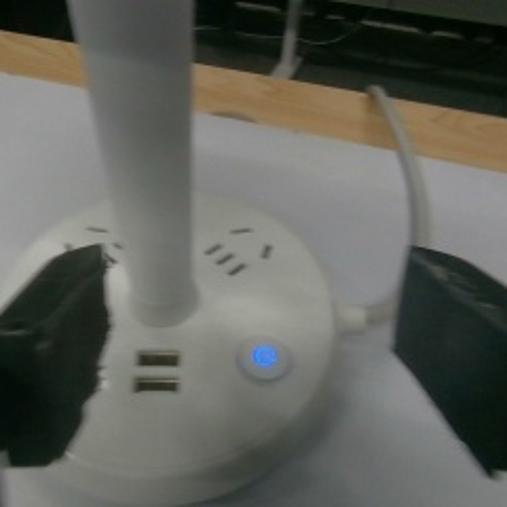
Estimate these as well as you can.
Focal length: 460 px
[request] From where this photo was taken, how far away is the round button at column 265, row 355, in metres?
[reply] 0.143 metres, roughly.
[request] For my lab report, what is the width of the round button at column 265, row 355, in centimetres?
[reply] Roughly 1.6 centimetres.
